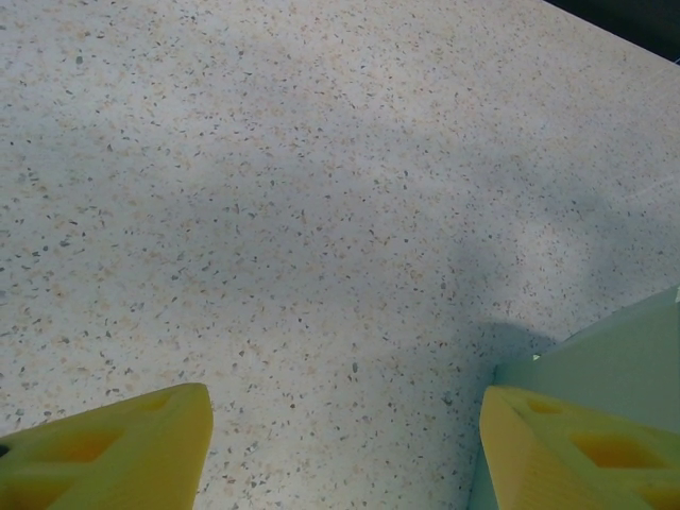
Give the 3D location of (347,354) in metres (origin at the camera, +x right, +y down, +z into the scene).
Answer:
(0.005, 0.057, 0.237)

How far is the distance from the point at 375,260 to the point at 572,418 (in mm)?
193

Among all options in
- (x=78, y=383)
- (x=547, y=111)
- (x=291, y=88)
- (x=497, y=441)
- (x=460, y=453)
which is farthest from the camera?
(x=547, y=111)

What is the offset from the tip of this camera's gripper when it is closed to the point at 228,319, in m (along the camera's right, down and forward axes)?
(-0.060, 0.000, 0.125)

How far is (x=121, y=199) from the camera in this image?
0.217 meters

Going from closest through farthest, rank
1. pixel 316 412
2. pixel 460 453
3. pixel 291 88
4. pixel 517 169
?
pixel 316 412 < pixel 460 453 < pixel 291 88 < pixel 517 169

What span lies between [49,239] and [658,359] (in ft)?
0.840

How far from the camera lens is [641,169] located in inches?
16.51

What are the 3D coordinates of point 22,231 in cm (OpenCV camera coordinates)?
(-15.1, -1.1, 19.5)

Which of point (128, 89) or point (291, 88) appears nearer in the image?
point (128, 89)

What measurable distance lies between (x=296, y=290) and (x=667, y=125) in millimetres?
493

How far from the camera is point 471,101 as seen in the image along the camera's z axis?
1.149 feet

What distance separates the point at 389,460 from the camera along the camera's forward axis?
0.743ft

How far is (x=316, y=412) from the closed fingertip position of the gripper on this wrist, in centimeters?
13.7

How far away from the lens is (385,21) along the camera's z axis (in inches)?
13.45

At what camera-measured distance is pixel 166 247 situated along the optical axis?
0.218 m

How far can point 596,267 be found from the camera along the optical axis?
344 mm

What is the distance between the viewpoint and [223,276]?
0.224m

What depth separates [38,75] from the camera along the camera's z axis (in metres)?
0.221

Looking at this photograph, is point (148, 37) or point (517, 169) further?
point (517, 169)

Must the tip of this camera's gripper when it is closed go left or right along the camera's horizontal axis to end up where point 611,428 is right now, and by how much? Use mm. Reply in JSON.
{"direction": "right", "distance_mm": 45}

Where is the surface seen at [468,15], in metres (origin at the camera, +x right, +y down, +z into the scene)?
(0.122, -0.227, 0.389)

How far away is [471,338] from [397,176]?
121 mm

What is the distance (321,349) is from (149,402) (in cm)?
15.6

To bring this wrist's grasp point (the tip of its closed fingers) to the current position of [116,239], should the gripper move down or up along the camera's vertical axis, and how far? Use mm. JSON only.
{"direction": "up", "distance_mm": 42}

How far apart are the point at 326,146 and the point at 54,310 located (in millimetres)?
181

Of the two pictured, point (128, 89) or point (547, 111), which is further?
point (547, 111)
